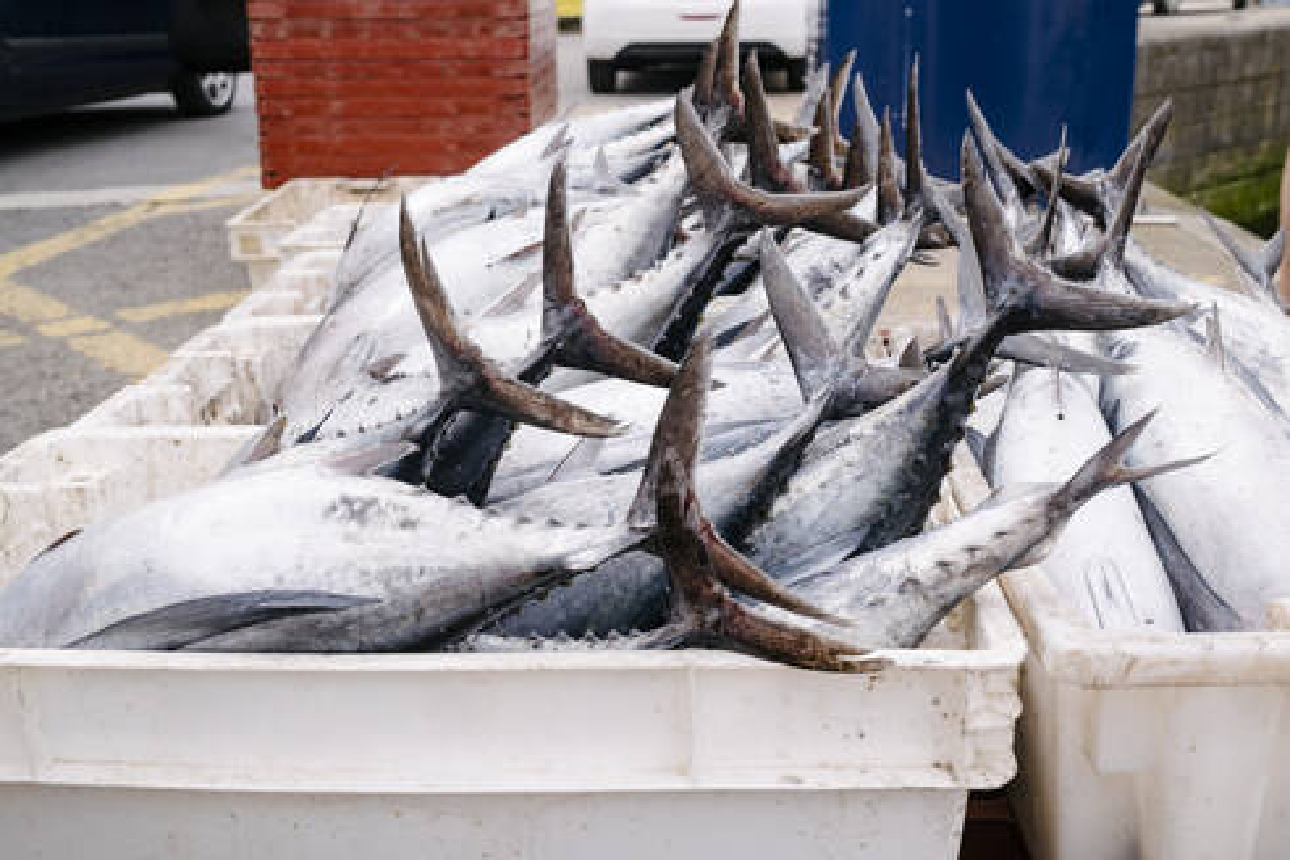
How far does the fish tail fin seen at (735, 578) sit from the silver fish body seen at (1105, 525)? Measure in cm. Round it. Close to 48 centimetres.
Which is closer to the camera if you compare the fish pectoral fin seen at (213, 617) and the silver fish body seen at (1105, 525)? Closer: the fish pectoral fin
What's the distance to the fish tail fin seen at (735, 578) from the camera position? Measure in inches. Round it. The camera is 60 inches from the fish tail fin seen at (735, 578).
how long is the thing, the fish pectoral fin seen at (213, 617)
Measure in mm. I'd guess 248 millimetres.
